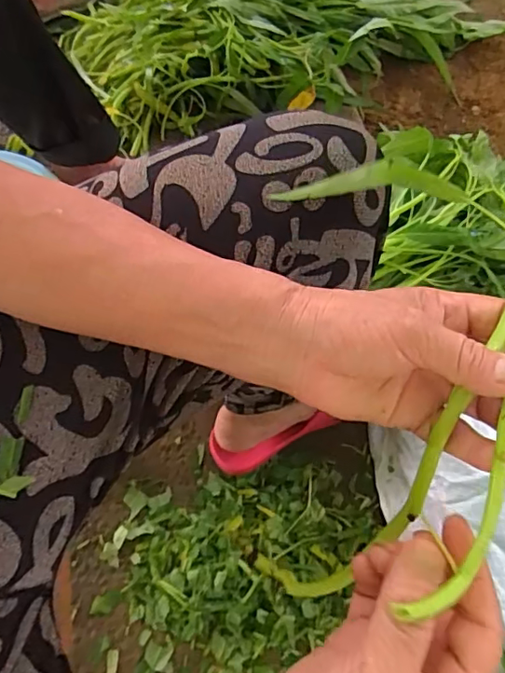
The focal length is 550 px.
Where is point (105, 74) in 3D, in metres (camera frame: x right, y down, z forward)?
(-0.257, -0.469, 0.920)

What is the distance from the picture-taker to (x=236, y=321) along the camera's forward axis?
0.280 m

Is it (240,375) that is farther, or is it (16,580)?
(16,580)

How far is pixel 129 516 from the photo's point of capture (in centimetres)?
73.5

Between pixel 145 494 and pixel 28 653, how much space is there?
39.4cm

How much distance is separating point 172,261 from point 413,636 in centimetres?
19.9

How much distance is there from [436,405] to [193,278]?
14.4cm

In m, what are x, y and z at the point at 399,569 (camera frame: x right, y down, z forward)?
(0.065, 0.096, 0.252)

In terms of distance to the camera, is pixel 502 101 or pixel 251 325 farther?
pixel 502 101

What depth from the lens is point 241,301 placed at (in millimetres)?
280

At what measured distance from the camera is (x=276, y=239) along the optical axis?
1.058ft

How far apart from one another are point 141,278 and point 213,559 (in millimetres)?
501

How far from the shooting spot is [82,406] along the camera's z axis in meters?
0.342

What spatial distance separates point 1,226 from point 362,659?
26.0cm

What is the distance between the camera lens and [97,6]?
3.165 feet

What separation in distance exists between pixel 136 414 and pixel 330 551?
0.439m

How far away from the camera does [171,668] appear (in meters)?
0.690

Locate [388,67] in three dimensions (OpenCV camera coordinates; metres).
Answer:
(0.245, -0.484, 0.886)

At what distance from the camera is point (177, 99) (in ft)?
2.957

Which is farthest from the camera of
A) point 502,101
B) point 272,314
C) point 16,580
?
point 502,101

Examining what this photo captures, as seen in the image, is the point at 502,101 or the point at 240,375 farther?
the point at 502,101

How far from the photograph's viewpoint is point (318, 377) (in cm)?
27.5

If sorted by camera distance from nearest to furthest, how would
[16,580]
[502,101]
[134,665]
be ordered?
[16,580] < [134,665] < [502,101]
